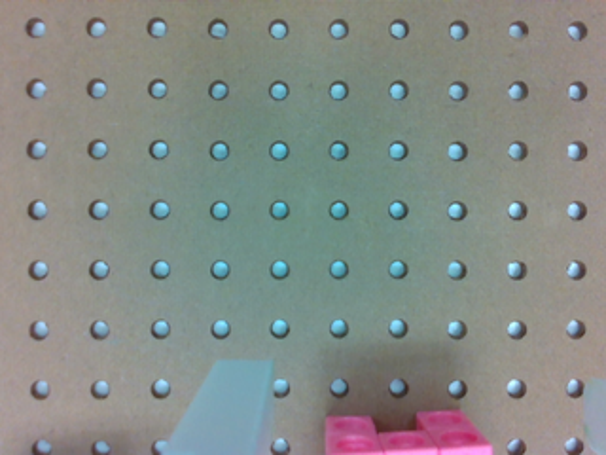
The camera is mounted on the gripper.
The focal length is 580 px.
Give a pixel on the pink block, and its distance along the optical axis in centimetres.

<408, 435>, 22.6 cm

At what distance from the camera does point <57, 181> appear?

24.6 cm

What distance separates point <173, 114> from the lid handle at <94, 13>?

No lid handle visible

